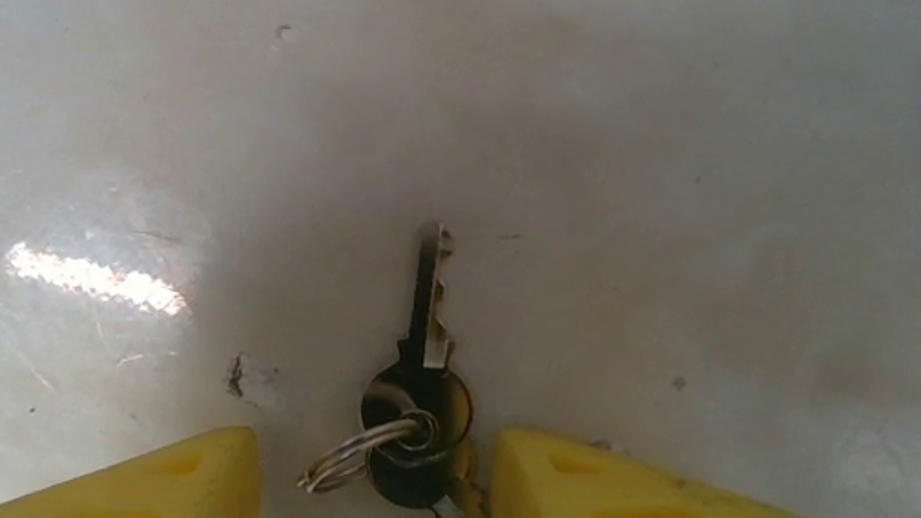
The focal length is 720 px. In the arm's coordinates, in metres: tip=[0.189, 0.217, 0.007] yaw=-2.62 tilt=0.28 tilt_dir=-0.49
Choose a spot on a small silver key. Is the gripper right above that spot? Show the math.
Small silver key: at (425, 303)
Going straight down, the gripper lands at: (377, 463)
Error right in the picture: about 0.006 m
Error up in the picture: about 0.022 m
Picture right, in the arm's axes = (cos(yaw), sin(yaw)) = (cos(-2.62), sin(-2.62)) = (-0.867, -0.498)
Picture up, in the arm's axes = (-sin(yaw), cos(yaw)) = (0.498, -0.867)
Move = error right * picture right + error up * picture up = 0.006 * (-0.867, -0.498) + 0.022 * (0.498, -0.867) = (0.006, -0.022) m
New position = tip + move = (0.189, 0.217) + (0.006, -0.022) = (0.195, 0.195) m
Length of the move = sqrt(0.006^2 + (-0.022)^2) = 0.023 m
Lined up (within 0.02 m)? 0.023 >= 0.02, so no
